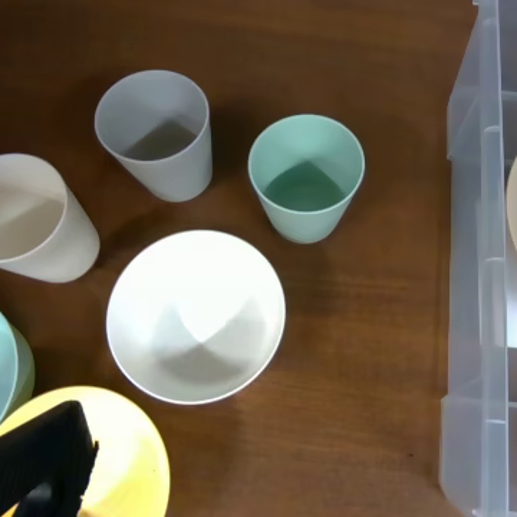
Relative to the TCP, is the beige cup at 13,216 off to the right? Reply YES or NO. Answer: NO
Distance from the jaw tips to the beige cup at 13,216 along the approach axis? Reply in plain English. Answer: Counting only the direction the gripper points, the beige cup at 13,216 is ahead of the jaw tips by 9.7 in.
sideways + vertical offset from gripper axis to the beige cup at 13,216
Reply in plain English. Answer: Aligning the claw with the beige cup at 13,216 in the gripper's frame takes 8.8 in left and 1.9 in down.
